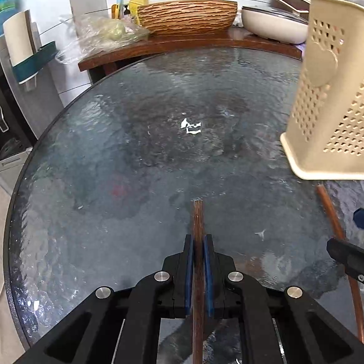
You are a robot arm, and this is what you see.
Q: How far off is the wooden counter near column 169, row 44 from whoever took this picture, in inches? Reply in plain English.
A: It's 19.1 inches away.
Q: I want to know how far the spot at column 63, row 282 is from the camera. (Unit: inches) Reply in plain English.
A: It's about 4.5 inches away.
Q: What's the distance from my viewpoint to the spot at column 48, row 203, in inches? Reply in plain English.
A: Somewhere near 6.3 inches.
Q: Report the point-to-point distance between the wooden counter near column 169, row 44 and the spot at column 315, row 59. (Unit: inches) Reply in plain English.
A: About 21.3 inches.
